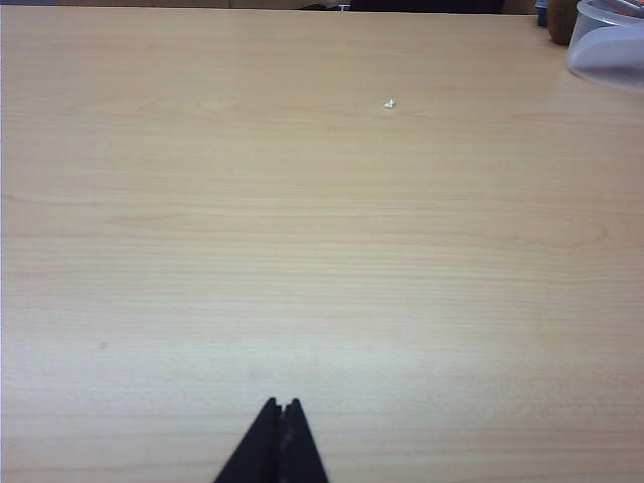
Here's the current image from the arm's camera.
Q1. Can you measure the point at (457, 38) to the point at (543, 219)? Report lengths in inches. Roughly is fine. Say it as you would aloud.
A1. Eighteen inches

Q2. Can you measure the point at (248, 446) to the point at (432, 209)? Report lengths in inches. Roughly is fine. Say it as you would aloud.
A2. Eleven inches

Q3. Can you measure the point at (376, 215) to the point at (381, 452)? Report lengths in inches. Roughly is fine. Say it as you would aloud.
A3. Seven inches

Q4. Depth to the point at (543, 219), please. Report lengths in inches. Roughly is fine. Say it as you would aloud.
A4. Thirteen inches

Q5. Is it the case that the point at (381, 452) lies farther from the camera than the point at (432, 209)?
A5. Nope

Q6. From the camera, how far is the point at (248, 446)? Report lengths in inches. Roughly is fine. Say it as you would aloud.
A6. Three inches

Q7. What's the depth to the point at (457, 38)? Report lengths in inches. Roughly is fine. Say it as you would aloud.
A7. Twenty-seven inches

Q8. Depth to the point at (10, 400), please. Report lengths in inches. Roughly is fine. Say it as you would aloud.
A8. Nine inches

